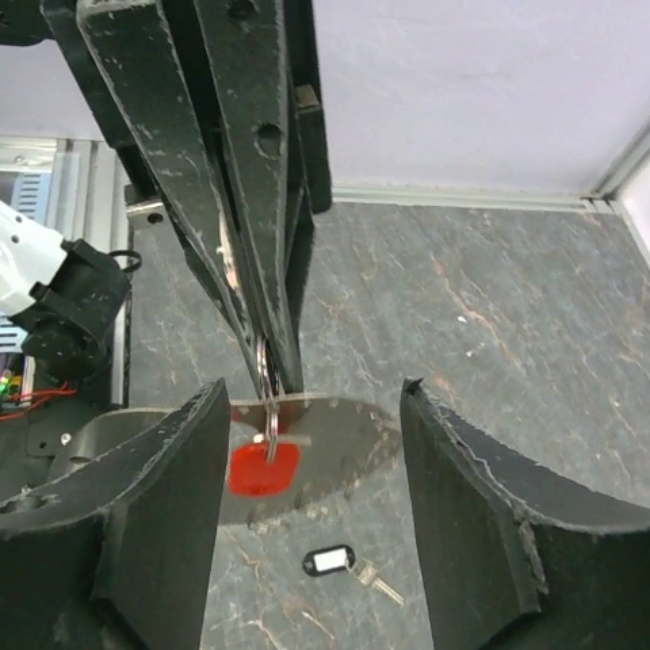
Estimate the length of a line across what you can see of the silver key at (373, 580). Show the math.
Real span: about 4.7 cm
Edge pixels: (355, 562), (393, 600)
Apparent span = sqrt((393 - 355)^2 + (600 - 562)^2) = 54 px
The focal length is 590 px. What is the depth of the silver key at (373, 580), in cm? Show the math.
Distance from the camera = focal length * real span / apparent span = 590 * 4.7 / 54 = 51.4 cm
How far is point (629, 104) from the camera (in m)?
0.792
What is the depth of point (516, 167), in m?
0.869
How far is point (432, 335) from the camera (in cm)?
68.2
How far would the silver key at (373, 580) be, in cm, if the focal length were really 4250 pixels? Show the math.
Distance from the camera = focal length * real span / apparent span = 4250 * 4.7 / 54 = 369.9 cm
